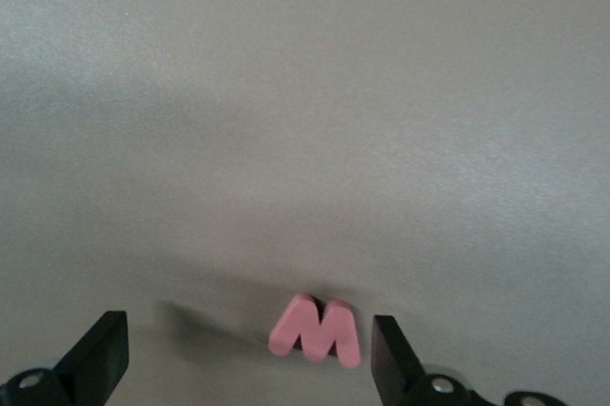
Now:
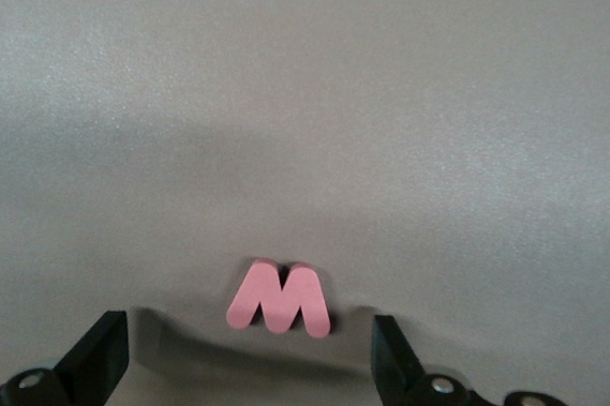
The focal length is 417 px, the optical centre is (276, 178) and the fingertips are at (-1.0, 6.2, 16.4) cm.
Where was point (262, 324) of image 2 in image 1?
[300, 351]
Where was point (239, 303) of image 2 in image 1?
[281, 334]
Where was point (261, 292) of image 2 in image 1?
[301, 325]
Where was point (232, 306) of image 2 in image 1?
[274, 336]
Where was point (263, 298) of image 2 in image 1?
[302, 330]
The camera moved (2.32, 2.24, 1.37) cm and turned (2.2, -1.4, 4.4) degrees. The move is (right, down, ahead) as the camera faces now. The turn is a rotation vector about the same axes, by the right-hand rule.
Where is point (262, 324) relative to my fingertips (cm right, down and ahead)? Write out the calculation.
Same point in image 1: (300, 351)
Lens distortion: small
Without the rotation = (300, 351) rotated by (-2.2, 1.4, -4.4) degrees = (325, 368)
Parallax in x = 325 − 262 = 63 px
Pixels from centre = 325 − 276 = 49 px
Depth = (focal length × move right − pixels from centre × move ahead) ÷ parallax = (417 × 2.32 − 49 × 1.37) ÷ 63 = (967.44 − 67.13) ÷ 63 = 900.31 ÷ 63 = 14.3 cm
Right of the camera = (x − centre x) × depth ÷ focal length = (262 − 276) × 14.3 ÷ 417 = -0.5 cm
Down from the camera = (y − centre y) × depth ÷ focal length = (324 − 178) × 14.3 ÷ 417 = 5.0 cm
From the fingertips = (right, down, depth) − fingertips = (-0.5, 5.0, 14.3) − (-1.0, 6.2, 16.4) = (0.5, -1.2, -2.1) cm
Between the fingers? maybe
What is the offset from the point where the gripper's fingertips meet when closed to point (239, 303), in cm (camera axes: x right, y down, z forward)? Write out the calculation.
Same point in image 1: (281, 334)
Lens distortion: small
Without the rotation = (281, 334) rotated by (-2.2, 1.4, -4.4) degrees = (304, 351)
Parallax in x = 304 − 239 = 65 px
Pixels from centre = 304 − 276 = 28 px
Depth = (focal length × move right − pixels from centre × move ahead) ÷ parallax = (417 × 2.32 − 28 × 1.37) ÷ 65 = (967.44 − 38.36) ÷ 65 = 929.08 ÷ 65 = 14.3 cm
Right of the camera = (x − centre x) × depth ÷ focal length = (239 − 276) × 14.3 ÷ 417 = -1.3 cm
Down from the camera = (y − centre y) × depth ÷ focal length = (303 − 178) × 14.3 ÷ 417 = 4.3 cm
From the fingertips = (right, down, depth) − fingertips = (-1.3, 4.3, 14.3) − (-1.0, 6.2, 16.4) = (-0.3, -1.9, -2.1) cm
Between the fingers? no
